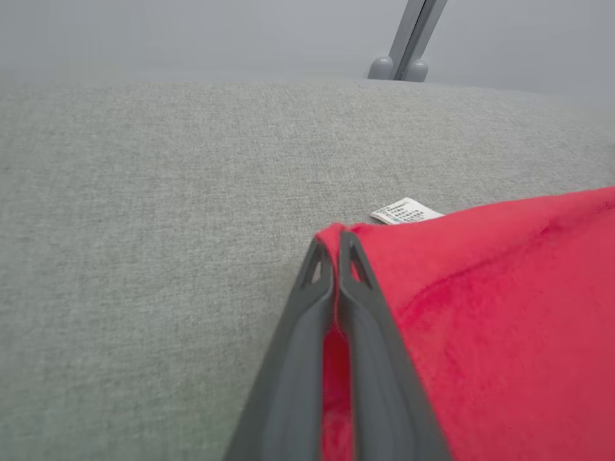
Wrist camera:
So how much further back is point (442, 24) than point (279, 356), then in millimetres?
411 mm

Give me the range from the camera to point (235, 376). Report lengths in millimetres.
114 mm

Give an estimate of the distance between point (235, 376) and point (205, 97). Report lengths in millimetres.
174 mm

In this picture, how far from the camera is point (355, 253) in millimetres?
89 mm

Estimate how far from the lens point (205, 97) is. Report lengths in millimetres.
211 mm

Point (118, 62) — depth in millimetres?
477 mm

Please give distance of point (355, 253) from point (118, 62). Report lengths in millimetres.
549 mm

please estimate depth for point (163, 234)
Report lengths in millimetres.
144 mm

